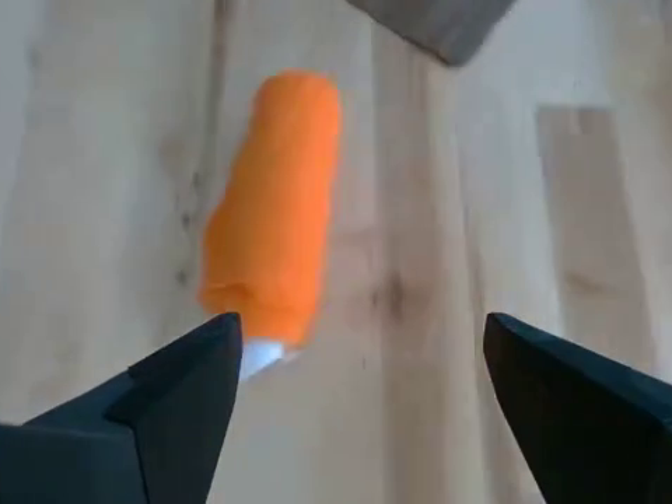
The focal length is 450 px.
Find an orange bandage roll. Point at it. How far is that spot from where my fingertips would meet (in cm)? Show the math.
Where the fingertips would meet: pixel (366, 330), depth ≈ 10.9 cm
Orange bandage roll: pixel (275, 203), depth ≈ 17.6 cm
Ahead = object depth - fingertip depth = 17.6 - 10.9 = 6.7 cm
Right of the fingertips ≈ -2.9 cm
Down from the fingertips ≈ -3.8 cm
Straight-line distance = sqrt(ahead^2 + right^2 + down^2) = sqrt(6.7^2 + (-2.9)^2 + (-3.8)^2) = 8.2 cm
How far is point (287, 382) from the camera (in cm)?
19.9
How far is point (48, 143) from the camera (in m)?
0.222
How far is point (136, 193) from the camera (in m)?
0.218
